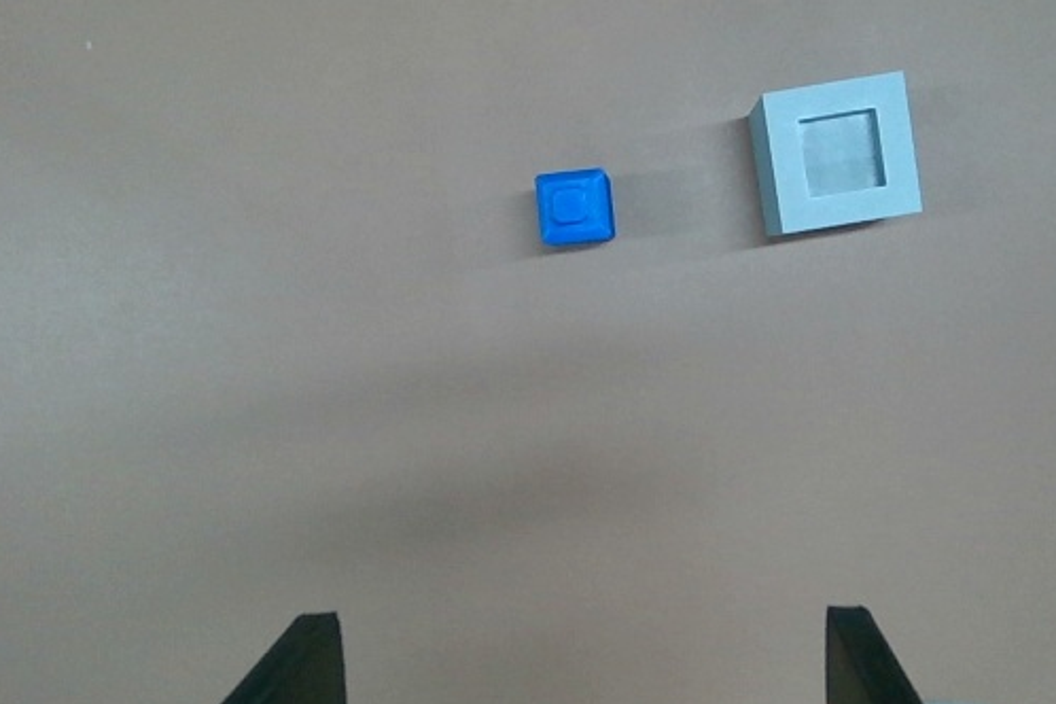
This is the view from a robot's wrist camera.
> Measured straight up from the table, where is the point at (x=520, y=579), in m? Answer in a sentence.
It's 0.000 m up.
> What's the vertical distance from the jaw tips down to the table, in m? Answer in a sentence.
I'd estimate 0.456 m.
